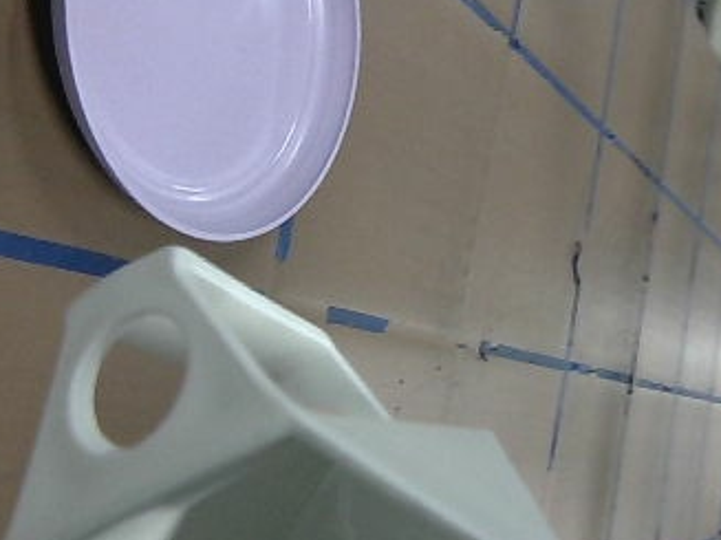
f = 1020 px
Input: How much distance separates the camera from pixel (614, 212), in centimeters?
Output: Around 93 centimeters
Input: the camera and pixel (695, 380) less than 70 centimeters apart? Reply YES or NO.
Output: NO
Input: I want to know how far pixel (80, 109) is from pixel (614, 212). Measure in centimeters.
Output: Around 63 centimeters
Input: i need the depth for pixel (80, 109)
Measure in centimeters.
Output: Around 40 centimeters
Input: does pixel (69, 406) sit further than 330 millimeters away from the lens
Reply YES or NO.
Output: NO
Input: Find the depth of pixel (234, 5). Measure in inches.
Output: Around 19 inches
